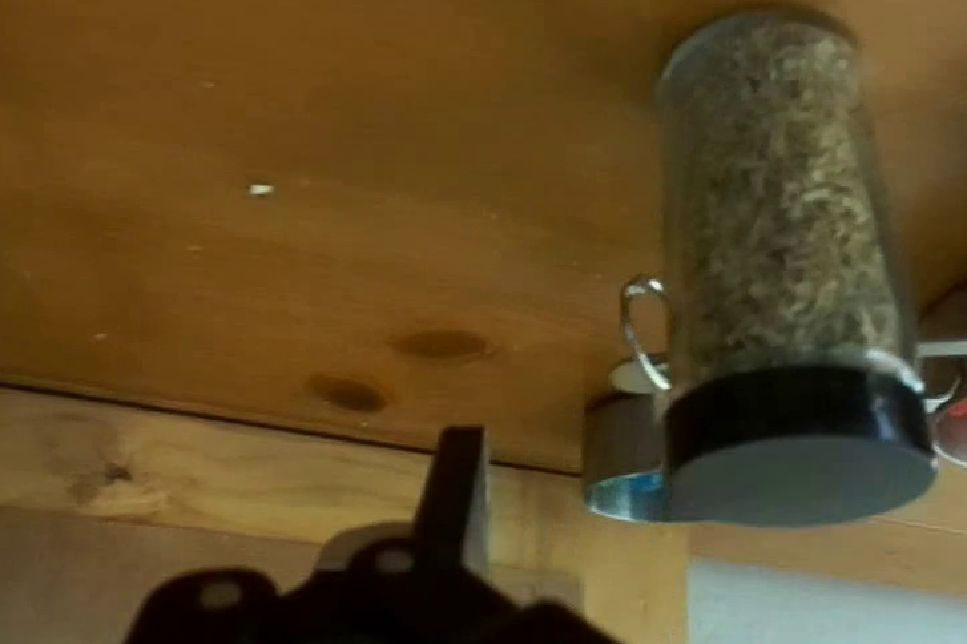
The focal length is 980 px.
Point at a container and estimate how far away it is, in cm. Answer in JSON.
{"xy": [798, 449], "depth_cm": 14.1}
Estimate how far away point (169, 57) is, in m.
0.201
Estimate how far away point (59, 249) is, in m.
0.266
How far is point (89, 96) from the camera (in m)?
0.212
